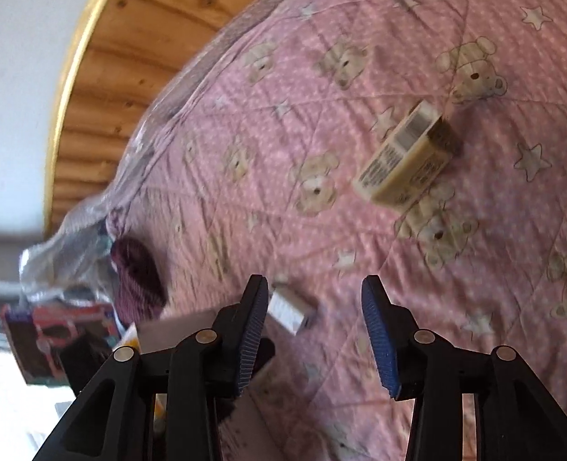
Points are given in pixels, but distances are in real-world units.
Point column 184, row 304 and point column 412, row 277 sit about 37.9 centimetres from each other.
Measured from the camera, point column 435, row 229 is 19.3 centimetres away.
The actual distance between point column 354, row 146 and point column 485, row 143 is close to 11.5 centimetres.
